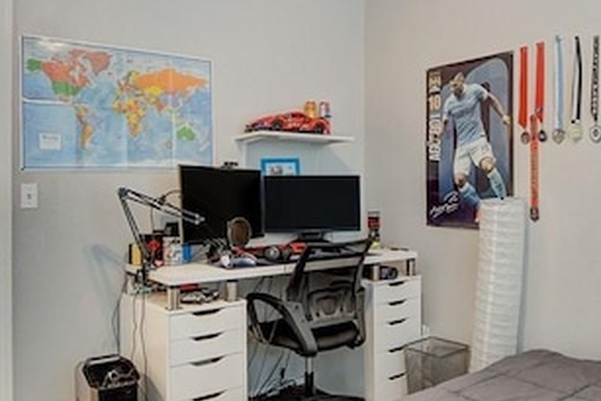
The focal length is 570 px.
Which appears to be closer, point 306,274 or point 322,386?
point 306,274

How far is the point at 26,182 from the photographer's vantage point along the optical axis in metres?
2.76

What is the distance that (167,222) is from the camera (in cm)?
307

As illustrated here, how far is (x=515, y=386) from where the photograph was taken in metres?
2.06

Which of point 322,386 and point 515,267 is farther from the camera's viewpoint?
point 322,386

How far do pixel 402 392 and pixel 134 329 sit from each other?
1437 millimetres

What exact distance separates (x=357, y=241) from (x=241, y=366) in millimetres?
1033

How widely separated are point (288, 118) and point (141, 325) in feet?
4.36

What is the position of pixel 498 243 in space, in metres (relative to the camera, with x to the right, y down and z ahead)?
(0.96, 0.21, 2.68)

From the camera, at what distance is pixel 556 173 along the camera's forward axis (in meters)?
2.60

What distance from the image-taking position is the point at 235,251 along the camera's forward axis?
3033 mm

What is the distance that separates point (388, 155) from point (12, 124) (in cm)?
205

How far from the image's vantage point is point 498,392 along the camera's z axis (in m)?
2.01

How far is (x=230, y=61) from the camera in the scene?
10.7 ft

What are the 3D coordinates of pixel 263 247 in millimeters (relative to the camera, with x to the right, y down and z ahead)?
(-188, 254, 3224)

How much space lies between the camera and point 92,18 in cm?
289

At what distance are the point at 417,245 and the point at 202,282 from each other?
1.40 metres

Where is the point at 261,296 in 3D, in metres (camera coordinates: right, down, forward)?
(-0.17, 0.45, 2.76)

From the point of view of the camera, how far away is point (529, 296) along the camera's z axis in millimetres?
2716

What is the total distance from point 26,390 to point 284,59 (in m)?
2.16
